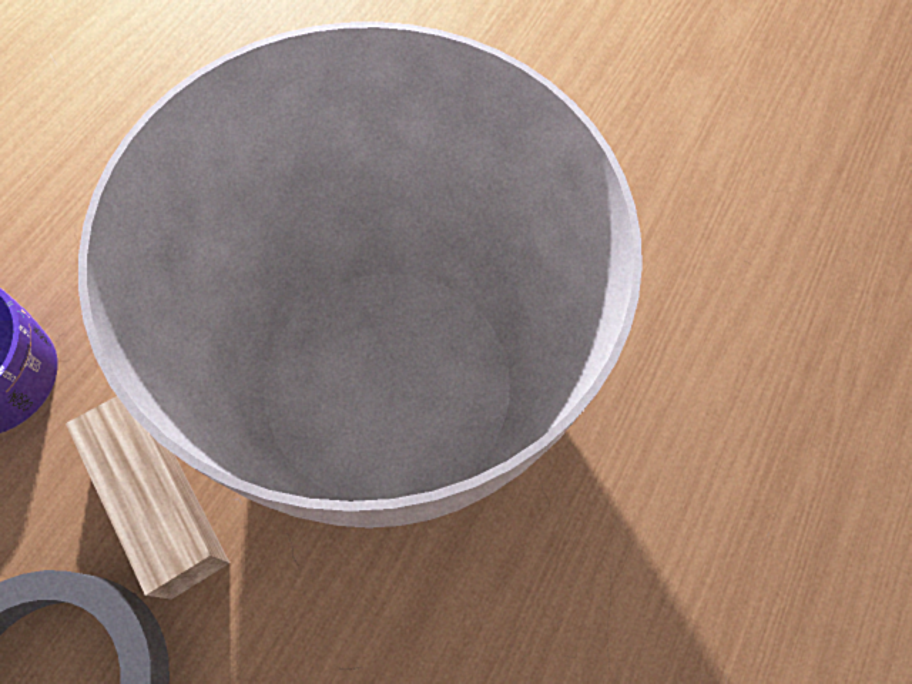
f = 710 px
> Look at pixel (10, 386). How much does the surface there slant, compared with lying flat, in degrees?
88°
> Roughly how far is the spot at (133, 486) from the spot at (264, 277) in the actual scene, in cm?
11.6 centimeters
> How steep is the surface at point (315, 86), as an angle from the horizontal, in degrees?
86°
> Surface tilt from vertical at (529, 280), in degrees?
12°
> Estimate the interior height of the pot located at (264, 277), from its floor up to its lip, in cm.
15.2 centimeters
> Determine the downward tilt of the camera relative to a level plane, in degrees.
67°
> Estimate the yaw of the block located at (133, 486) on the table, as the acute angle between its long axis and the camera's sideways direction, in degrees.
57°
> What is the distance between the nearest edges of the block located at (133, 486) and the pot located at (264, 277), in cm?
3.4 centimeters
